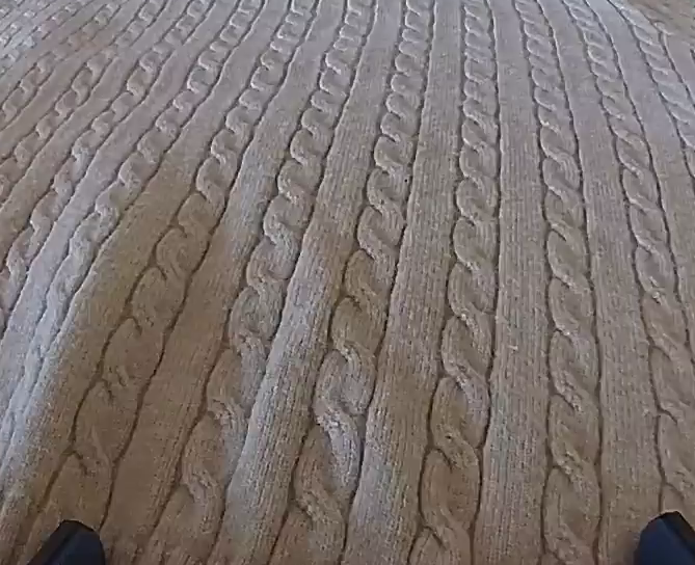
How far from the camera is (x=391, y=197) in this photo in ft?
0.56

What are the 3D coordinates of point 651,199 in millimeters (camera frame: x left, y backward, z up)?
(-90, -174, 26)

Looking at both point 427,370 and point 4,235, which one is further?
point 4,235

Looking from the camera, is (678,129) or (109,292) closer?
(109,292)

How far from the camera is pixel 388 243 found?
0.520 ft

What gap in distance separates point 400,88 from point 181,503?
0.16m

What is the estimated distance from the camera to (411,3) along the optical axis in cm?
27.9

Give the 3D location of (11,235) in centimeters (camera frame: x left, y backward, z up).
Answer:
(9.7, -16.8, 1.6)

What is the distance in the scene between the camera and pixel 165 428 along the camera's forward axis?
12.4 centimetres

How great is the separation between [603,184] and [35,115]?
20.2 centimetres

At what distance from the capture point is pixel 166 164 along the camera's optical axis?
0.19 m

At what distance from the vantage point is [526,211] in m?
0.17

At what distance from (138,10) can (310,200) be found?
0.647 ft

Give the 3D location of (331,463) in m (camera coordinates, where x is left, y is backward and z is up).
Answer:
(0.003, -0.117, -0.034)

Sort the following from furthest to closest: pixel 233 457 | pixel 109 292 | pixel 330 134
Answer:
pixel 330 134 > pixel 109 292 > pixel 233 457

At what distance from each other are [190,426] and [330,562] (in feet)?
0.13

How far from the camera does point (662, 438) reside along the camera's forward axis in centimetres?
11.9

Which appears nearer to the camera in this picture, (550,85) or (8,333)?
(8,333)

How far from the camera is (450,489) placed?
0.11 meters

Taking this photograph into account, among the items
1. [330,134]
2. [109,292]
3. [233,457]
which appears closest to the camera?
[233,457]

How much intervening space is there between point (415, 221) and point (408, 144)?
3.6cm

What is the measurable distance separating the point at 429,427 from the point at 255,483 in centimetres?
3.5

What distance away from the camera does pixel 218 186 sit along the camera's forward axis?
17.7 centimetres
